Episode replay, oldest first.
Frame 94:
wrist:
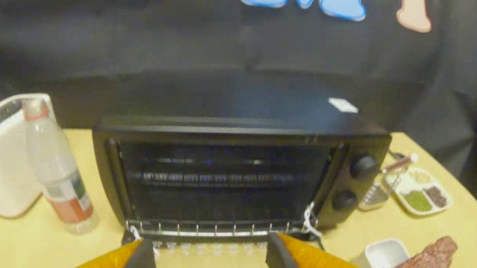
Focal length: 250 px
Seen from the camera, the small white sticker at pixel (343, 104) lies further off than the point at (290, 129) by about 0.079 m.
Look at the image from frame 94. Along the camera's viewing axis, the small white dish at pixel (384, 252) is 0.288 m out.
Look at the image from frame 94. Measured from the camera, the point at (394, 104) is 0.682 m away.
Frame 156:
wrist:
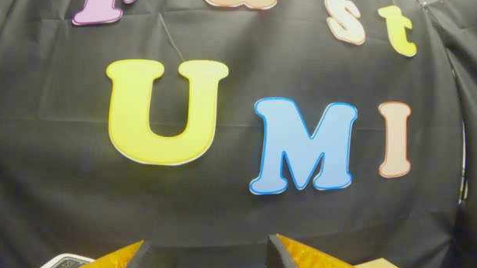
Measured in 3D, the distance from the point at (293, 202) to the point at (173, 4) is 0.802 m.
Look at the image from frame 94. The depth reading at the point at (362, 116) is 0.299 m.
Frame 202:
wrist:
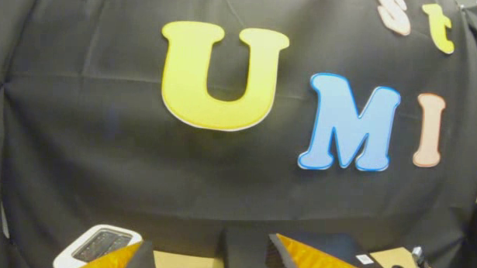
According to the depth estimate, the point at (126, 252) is 0.117 m from the camera.
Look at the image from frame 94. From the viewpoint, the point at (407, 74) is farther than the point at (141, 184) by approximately 0.357 m.
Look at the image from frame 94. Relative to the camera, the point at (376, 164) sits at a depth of 0.270 m.
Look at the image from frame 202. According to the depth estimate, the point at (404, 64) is 0.725 m from the camera.
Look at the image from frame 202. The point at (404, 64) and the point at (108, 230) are 1.097 m apart.
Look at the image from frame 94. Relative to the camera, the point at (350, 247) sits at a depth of 0.312 m.
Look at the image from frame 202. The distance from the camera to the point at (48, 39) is 0.540 m.
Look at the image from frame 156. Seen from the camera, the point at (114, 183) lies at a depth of 0.615 m.
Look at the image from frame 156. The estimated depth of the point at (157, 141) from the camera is 0.640 m.
